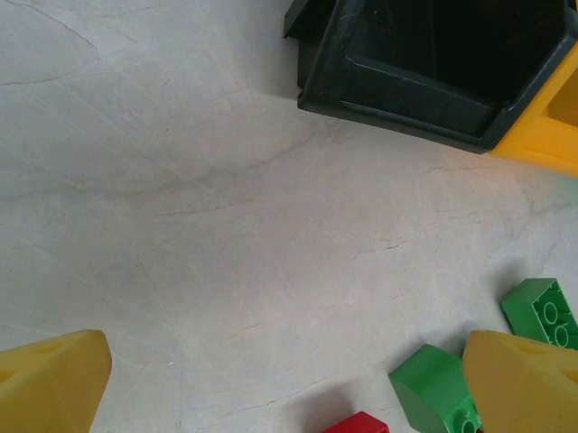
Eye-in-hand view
Need depth of the surface at (129, 78) from the camera. Tell me briefly. -> Somewhere near 156 mm.
how far away is the surface at (542, 34) from the camera in this shot
Tell me briefly. -> Its depth is about 172 mm.
Checking: how far is the surface at (433, 416) from my camera right now? Tell me briefly. -> Roughly 164 mm from the viewpoint.
depth check: the surface at (97, 190) vs the surface at (181, 13), which is farther
Tell me briefly. -> the surface at (181, 13)
closest to cam between the surface at (513, 306) and the surface at (250, 225)? Tell me briefly. -> The surface at (250, 225), by the look of it.
Please determine how far apart the surface at (97, 190) and the surface at (542, 34) are. Tell me briefly. -> They're about 219 mm apart.
